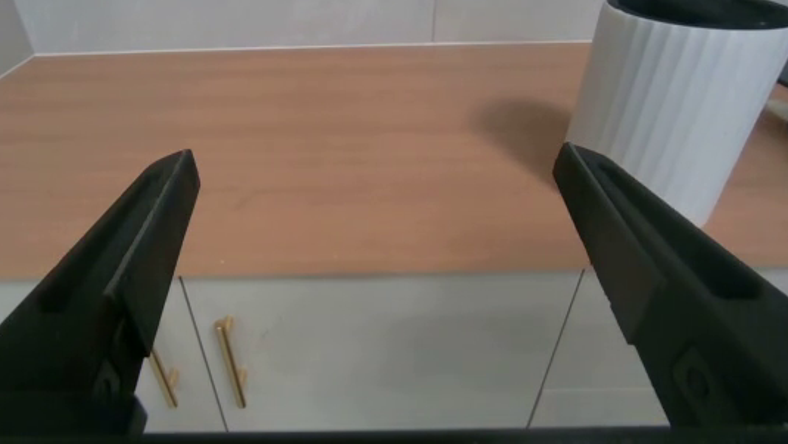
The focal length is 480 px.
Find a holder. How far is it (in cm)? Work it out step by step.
Pixel: (684, 89)
Edges: (594, 40), (756, 122)
Size in pixels = √((756 − 594)² + (122 − 40)²) = 182 px
Physical size ≈ 15.5 cm
Distance = focal length × physical size ÷ size in pixels = 480 × 15.5 ÷ 182 = 40.9 cm
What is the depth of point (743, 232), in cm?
47.0
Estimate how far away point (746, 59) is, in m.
0.38
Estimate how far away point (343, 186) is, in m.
0.54
